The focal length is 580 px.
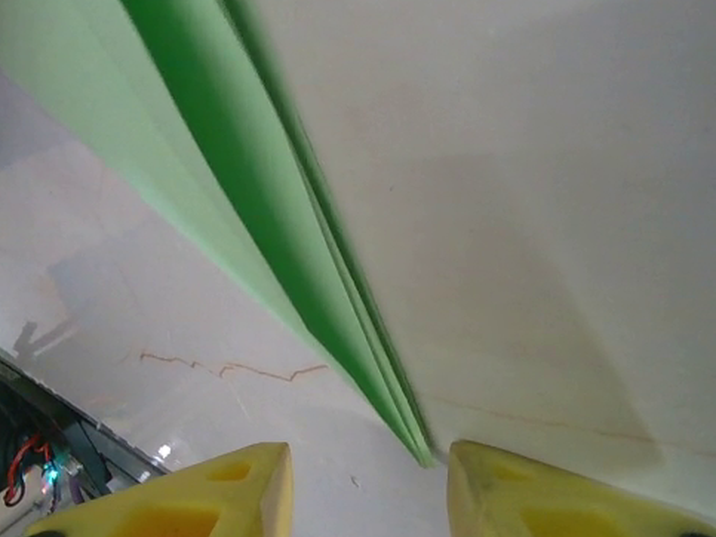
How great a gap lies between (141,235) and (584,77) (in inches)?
4.20

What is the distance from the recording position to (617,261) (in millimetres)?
58

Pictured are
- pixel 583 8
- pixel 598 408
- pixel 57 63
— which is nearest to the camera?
pixel 583 8

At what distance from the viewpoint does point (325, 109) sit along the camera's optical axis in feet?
0.242

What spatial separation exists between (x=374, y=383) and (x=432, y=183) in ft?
0.131

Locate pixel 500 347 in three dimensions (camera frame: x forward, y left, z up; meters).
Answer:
(0.075, -0.018, -0.010)

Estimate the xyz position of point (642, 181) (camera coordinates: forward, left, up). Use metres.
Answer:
(0.052, -0.026, 0.008)

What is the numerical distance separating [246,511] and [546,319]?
42 millimetres

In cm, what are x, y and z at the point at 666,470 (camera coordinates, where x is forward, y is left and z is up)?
(6.8, -3.6, -2.4)

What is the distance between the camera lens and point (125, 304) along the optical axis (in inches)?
6.43

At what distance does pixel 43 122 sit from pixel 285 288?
8.1 cm

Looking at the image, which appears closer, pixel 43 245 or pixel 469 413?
pixel 469 413

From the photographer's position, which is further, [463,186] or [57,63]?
[57,63]

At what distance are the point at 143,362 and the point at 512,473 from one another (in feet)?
0.438

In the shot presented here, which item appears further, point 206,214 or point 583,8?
point 206,214

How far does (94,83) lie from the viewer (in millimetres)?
110

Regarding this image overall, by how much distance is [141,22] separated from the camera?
0.289 ft

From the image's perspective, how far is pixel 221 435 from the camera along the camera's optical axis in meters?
0.166

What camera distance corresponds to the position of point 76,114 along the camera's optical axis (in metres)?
0.122

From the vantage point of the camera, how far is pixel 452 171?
6.5 cm

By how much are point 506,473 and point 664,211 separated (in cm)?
4.4

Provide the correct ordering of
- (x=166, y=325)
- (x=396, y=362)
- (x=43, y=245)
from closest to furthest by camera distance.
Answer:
(x=396, y=362)
(x=166, y=325)
(x=43, y=245)

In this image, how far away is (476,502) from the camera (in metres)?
0.074
